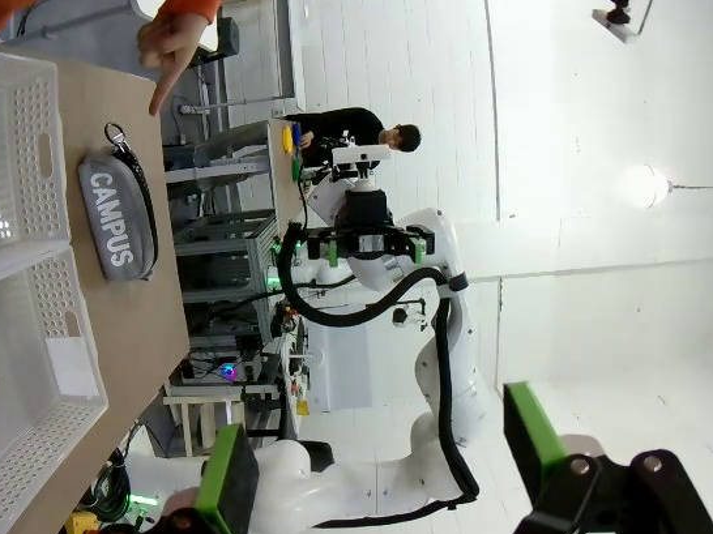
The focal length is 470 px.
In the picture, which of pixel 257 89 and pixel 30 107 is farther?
pixel 257 89

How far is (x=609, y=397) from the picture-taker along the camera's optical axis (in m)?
3.768

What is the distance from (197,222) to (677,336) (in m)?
4.540

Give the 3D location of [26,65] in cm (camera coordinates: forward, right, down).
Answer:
(39.8, -36.1, -22.4)

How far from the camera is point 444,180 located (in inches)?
150.59

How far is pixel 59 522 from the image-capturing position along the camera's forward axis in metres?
0.487

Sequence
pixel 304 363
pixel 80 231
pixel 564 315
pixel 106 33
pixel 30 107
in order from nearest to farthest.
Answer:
pixel 30 107 < pixel 80 231 < pixel 106 33 < pixel 304 363 < pixel 564 315

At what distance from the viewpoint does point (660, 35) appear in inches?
129.71

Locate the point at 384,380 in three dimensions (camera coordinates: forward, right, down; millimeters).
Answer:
(3869, 236, 947)

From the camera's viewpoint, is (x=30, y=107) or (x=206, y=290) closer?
(x=30, y=107)

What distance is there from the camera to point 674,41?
3.288m

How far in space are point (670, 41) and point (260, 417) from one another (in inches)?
180.33

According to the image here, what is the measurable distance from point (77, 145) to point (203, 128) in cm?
296.3

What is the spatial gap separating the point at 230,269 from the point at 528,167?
2.591m

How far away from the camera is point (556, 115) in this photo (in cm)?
360.4

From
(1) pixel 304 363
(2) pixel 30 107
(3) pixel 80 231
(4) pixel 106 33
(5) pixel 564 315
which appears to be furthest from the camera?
(5) pixel 564 315

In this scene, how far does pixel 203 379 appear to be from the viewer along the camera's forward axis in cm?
244.4

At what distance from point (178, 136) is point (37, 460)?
2949 mm

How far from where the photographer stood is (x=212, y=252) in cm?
238.7

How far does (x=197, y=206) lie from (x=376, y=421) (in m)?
2.101

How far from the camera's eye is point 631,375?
3.986m

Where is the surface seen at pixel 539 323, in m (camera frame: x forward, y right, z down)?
(4.088, 1.677, 0.505)

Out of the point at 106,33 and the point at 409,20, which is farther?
the point at 409,20
